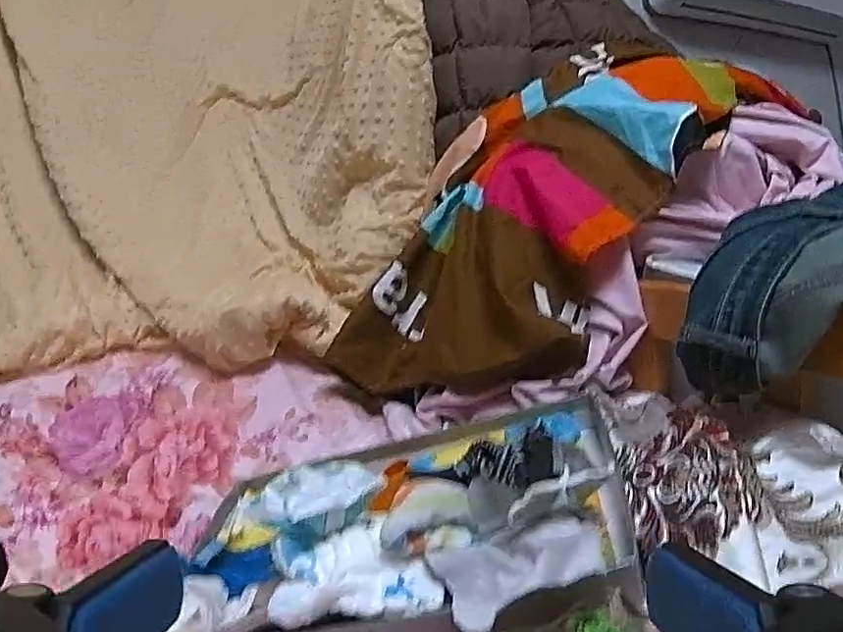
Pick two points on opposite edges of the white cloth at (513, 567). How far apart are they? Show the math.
Actual size ≈ 10.0 cm
Edge pixels: (450, 597), (597, 529)
Size in pixels = sqrt((597 - 450)^2 + (597 - 529)^2) = 162 px
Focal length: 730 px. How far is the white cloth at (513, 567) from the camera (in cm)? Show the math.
Depth = focal length * actual size / size in pixels = 730 * 10.0 / 162 = 45.1 cm
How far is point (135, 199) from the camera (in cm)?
102.6
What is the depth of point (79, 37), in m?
1.07
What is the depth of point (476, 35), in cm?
92.7
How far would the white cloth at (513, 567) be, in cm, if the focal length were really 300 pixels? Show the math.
Depth = focal length * actual size / size in pixels = 300 * 10.0 / 162 = 18.5 cm
